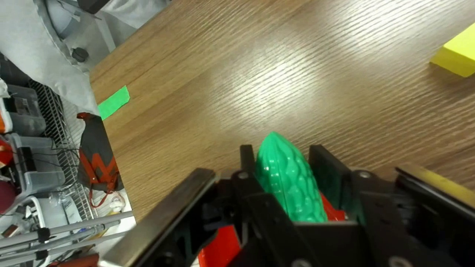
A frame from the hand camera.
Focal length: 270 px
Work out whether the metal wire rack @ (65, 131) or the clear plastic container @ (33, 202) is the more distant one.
The metal wire rack is deeper.
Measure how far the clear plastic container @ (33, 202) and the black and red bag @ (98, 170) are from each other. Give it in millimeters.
Roughly 256 millimetres in a straight line.
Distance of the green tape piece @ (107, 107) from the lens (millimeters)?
Maybe 377 millimetres.
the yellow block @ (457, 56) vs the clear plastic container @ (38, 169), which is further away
The clear plastic container, by depth.
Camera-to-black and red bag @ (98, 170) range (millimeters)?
Roughly 1186 millimetres from the viewpoint.
